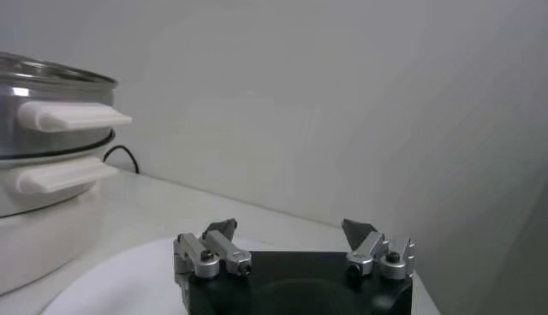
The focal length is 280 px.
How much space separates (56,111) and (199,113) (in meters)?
0.37

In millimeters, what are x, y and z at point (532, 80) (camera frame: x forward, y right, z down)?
(490, 449, -137)

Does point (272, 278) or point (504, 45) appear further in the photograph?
point (504, 45)

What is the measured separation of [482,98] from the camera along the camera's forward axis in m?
0.51

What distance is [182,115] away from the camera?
616 mm

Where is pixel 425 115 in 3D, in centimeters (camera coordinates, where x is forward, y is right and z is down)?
(53.0, 28.3, -8.1)

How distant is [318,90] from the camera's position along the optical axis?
55.6 centimetres

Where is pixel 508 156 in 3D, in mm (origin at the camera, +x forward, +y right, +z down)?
(521, 433, -5)

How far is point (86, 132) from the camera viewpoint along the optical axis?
1.013 feet

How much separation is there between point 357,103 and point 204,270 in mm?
481

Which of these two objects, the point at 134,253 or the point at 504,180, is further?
the point at 504,180

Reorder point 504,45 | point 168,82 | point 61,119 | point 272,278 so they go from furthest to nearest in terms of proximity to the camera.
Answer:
point 168,82 > point 504,45 > point 61,119 > point 272,278

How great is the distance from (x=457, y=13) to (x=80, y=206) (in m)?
0.65

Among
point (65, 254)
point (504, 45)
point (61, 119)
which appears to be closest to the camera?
point (61, 119)

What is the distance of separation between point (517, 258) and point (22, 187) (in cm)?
78.8

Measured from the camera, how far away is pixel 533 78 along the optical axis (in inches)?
19.24

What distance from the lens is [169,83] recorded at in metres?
0.61

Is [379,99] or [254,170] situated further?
[254,170]

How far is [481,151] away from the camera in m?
0.53

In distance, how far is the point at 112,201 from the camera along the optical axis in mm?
511

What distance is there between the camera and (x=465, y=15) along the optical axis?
0.49 m

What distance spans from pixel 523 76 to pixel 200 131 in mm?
621

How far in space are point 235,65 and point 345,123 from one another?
0.837ft
